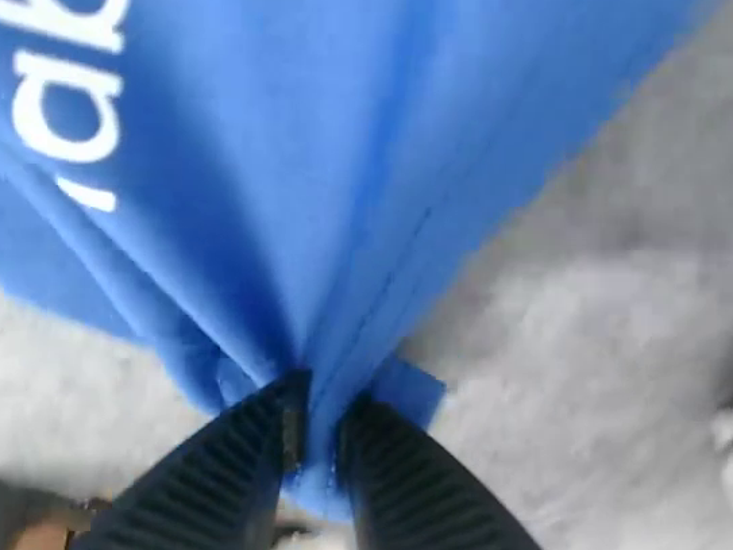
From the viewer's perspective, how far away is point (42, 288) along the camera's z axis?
14.8 cm

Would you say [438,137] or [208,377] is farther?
[208,377]

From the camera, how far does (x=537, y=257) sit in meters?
0.13

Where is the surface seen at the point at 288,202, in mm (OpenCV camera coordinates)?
(-15, -14, 120)

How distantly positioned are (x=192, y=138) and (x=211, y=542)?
70mm

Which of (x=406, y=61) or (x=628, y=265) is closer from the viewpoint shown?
(x=406, y=61)

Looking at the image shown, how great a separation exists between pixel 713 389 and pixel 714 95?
0.08 metres

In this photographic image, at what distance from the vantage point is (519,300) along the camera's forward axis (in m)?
0.14

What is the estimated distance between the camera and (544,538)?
0.746 feet

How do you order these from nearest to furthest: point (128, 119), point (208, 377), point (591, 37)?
point (591, 37)
point (128, 119)
point (208, 377)

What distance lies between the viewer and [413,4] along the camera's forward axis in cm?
9.0

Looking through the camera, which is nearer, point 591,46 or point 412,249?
point 591,46

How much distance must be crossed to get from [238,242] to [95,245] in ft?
0.11

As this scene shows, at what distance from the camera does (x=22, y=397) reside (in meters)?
0.20

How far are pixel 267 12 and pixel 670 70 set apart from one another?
6.4 cm

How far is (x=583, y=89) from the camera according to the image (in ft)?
0.32

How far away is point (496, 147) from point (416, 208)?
1.9 centimetres

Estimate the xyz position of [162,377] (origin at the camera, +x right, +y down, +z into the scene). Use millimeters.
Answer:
(-62, 31, 184)

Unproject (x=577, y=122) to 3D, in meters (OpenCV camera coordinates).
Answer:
(0.035, -0.025, 0.103)

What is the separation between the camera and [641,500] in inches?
7.80

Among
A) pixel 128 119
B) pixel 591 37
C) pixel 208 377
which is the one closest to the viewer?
pixel 591 37

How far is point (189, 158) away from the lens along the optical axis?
0.381 ft
